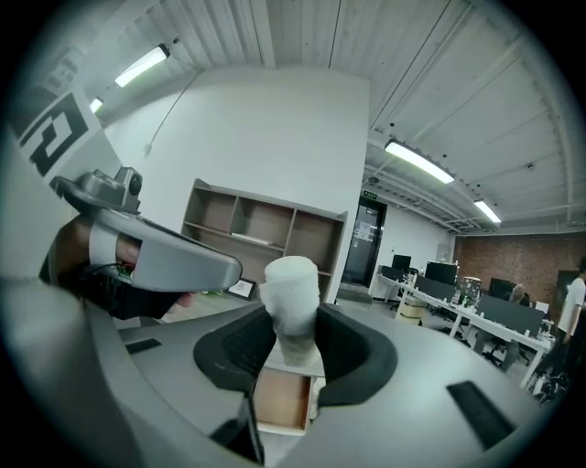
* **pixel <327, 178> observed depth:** 80 cm
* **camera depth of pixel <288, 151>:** 81 cm
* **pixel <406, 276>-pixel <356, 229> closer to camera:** Pixel <406, 276>
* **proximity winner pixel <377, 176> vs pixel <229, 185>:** Pixel <229, 185>
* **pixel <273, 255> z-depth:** 80 cm
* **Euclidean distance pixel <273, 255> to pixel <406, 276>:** 298 cm
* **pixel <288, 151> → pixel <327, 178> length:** 31 cm
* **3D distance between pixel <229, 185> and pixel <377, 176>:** 272 cm
